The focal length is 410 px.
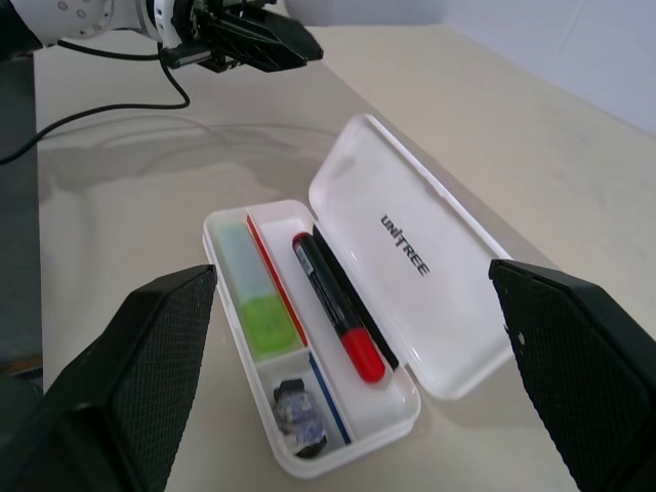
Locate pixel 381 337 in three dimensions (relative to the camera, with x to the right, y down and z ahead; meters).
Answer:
(0.038, 0.060, 0.262)

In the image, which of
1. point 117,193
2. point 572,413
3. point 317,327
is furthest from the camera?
point 117,193

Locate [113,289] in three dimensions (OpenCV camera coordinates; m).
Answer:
(-0.145, 0.031, 0.279)

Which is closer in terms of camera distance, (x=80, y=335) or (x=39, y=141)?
(x=80, y=335)

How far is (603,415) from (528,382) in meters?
0.021

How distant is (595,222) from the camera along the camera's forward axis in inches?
15.86

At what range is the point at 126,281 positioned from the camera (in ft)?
0.937

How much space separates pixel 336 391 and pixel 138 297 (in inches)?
7.65

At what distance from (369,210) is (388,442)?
14.5 centimetres

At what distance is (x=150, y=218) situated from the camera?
0.333m

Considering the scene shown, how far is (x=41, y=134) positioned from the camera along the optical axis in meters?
0.383

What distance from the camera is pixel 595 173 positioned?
0.474 m

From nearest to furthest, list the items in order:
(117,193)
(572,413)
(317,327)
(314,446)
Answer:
(572,413), (314,446), (317,327), (117,193)

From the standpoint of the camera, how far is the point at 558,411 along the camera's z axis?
0.243 feet

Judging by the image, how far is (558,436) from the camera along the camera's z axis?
0.074 metres

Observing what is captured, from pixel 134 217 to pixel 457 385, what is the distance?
0.894 ft

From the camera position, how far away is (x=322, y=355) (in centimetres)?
26.3

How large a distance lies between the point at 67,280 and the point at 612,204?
51.6 cm

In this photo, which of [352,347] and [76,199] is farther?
[76,199]

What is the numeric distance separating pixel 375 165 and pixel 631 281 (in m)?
0.256

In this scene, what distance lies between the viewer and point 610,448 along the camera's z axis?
62mm

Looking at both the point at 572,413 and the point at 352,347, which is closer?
the point at 572,413

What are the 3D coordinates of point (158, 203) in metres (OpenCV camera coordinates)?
(-0.141, -0.036, 0.347)
